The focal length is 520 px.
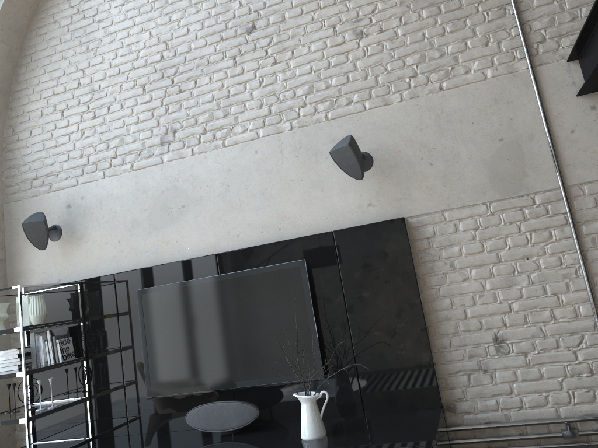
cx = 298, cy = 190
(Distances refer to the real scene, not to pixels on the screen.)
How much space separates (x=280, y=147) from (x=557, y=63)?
1.89m

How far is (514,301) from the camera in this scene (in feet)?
10.3

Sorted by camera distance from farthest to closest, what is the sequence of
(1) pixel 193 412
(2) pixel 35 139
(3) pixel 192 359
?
(2) pixel 35 139 > (3) pixel 192 359 > (1) pixel 193 412

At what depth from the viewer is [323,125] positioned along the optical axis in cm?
367

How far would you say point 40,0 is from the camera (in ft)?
15.4

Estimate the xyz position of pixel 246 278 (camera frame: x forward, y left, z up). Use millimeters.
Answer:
(3535, 358, -603)

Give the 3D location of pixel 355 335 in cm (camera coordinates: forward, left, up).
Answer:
(332, -37, -93)

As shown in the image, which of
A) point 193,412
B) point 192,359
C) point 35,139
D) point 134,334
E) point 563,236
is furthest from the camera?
point 35,139

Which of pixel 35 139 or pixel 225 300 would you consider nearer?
pixel 225 300

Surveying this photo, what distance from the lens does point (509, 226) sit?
126 inches

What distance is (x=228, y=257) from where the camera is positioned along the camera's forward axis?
3.67 metres

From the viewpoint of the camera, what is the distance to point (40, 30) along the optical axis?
464 cm

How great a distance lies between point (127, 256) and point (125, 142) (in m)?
0.92

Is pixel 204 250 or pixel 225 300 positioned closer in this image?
pixel 225 300

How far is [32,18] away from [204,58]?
1861 millimetres

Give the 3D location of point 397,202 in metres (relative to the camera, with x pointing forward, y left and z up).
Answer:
(3.44, -0.66, -0.08)

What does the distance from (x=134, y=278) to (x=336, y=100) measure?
2.00 metres

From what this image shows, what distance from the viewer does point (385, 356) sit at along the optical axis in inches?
128

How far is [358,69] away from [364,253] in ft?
4.28

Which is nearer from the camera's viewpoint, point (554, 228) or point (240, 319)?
point (554, 228)

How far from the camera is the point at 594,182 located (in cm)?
309

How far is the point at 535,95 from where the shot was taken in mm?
3244

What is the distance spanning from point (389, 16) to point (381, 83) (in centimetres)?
49
